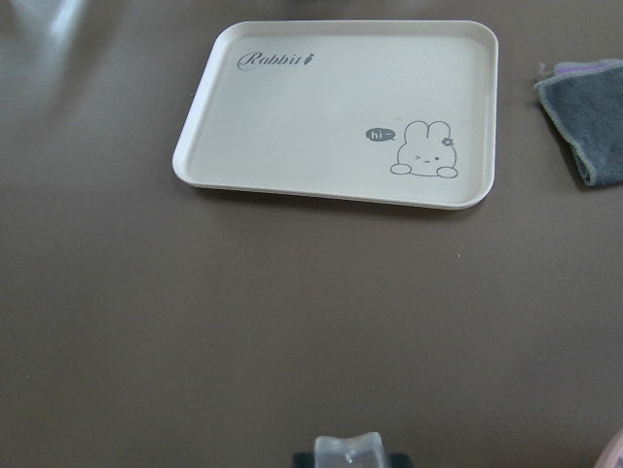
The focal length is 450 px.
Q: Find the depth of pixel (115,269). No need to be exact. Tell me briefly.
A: The estimated depth of pixel (115,269) from the camera is 43 centimetres.
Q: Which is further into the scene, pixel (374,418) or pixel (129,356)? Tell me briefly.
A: Of pixel (374,418) and pixel (129,356), the one with the larger depth is pixel (129,356).
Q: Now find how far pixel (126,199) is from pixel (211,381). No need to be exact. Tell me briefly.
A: The 3D distance between pixel (211,381) and pixel (126,199) comes to 21 centimetres.
